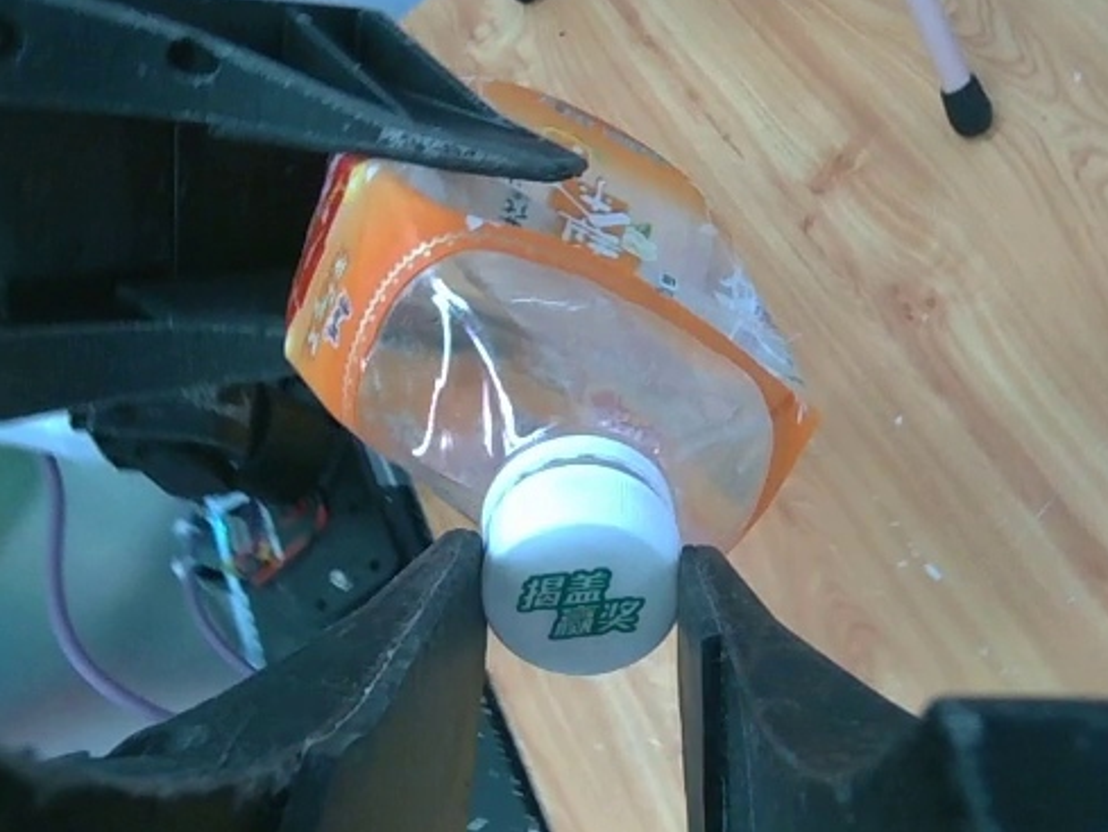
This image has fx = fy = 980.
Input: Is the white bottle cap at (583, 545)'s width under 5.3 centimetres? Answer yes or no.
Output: yes
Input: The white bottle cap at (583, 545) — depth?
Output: 13.3 centimetres.
